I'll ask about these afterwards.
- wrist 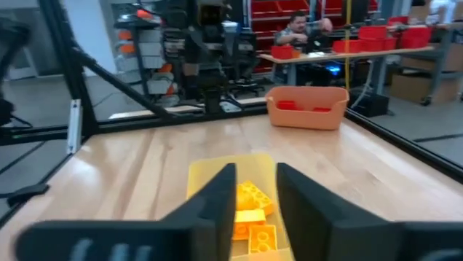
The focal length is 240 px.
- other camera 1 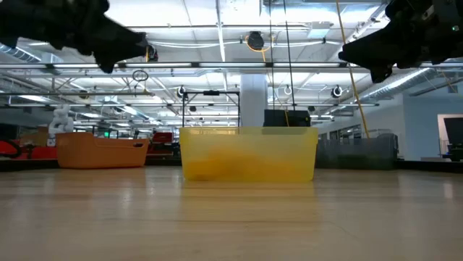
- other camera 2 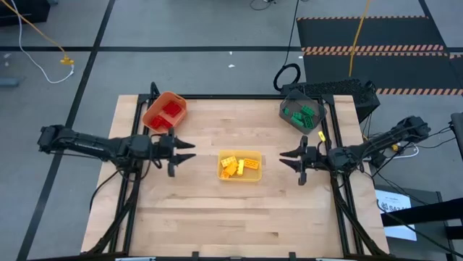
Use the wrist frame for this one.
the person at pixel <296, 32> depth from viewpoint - 2.53 metres
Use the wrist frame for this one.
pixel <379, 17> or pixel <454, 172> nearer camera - Pixel <454, 172>
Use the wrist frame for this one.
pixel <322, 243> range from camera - 0.06 metres
